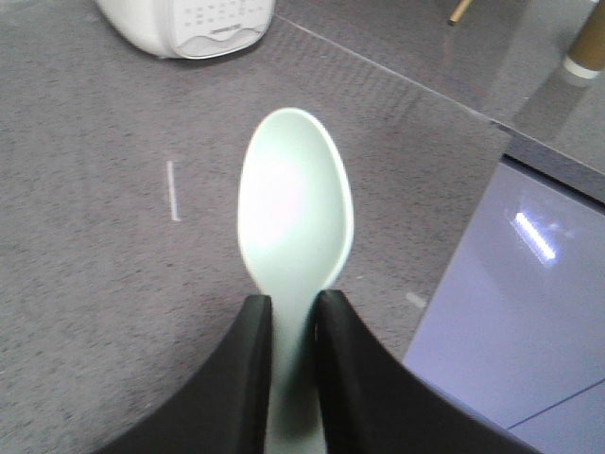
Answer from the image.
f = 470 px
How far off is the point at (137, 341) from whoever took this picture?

14.7 inches

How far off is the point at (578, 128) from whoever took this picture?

26.9 inches

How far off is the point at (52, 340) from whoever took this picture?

14.3 inches

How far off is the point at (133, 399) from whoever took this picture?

13.6 inches

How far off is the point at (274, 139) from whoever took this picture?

5.2 inches

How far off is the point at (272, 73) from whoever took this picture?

25.2 inches

